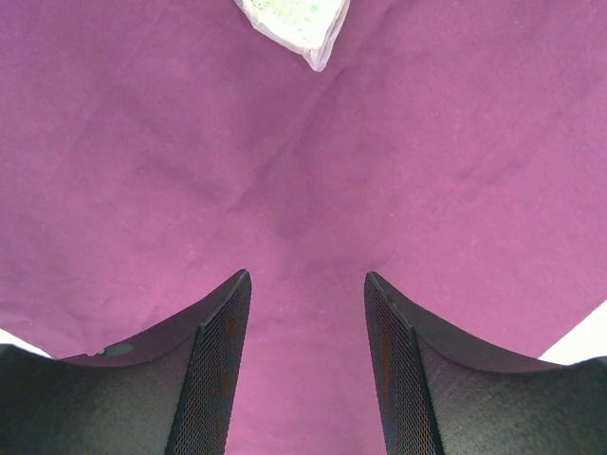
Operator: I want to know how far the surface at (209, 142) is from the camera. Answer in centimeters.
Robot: 26.0 centimeters
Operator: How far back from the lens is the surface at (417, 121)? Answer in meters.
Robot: 0.267 meters
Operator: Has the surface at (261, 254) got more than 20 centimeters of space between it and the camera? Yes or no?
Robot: Yes
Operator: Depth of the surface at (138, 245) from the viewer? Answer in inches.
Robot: 11.0 inches
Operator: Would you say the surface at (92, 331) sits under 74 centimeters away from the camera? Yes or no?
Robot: Yes
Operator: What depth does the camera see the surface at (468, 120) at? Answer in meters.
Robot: 0.269 meters
